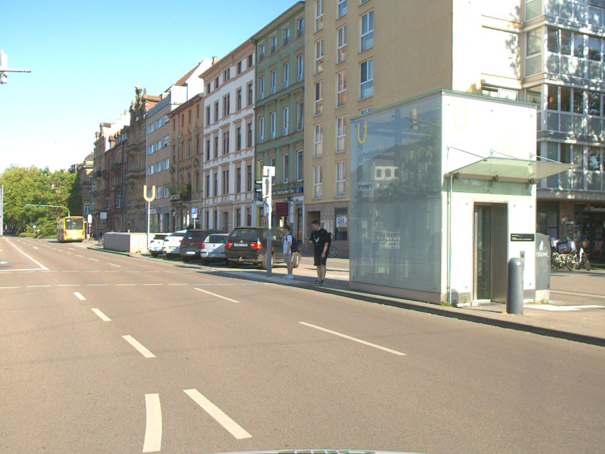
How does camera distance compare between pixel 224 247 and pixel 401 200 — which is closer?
pixel 401 200

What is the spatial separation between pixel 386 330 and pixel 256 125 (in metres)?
42.8

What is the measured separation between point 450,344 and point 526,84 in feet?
84.1

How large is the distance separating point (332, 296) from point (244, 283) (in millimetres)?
3879

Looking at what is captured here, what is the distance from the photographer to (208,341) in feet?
27.1

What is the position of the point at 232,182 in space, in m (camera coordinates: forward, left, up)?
(55.88, 6.40, 3.91)

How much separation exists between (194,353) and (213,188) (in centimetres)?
5423

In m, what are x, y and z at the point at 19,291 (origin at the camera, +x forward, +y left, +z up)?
(14.16, 6.59, -1.43)

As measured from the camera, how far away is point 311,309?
468 inches

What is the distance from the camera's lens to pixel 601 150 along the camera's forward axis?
3195cm

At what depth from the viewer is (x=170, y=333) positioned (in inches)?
351

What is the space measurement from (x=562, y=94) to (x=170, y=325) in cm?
2707

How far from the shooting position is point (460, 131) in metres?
12.7

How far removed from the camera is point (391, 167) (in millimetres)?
14085

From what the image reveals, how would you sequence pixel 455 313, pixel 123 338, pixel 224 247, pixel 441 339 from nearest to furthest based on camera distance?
1. pixel 123 338
2. pixel 441 339
3. pixel 455 313
4. pixel 224 247

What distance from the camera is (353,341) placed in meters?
8.59

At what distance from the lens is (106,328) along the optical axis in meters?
9.11

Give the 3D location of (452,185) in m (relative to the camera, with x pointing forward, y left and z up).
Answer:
(12.56, -3.07, 0.80)

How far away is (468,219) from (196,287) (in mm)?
7090

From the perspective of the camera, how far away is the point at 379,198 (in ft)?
47.5

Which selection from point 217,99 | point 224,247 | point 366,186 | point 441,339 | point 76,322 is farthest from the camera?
point 217,99

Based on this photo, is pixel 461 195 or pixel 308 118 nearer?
pixel 461 195

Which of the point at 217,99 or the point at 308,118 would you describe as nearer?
the point at 308,118
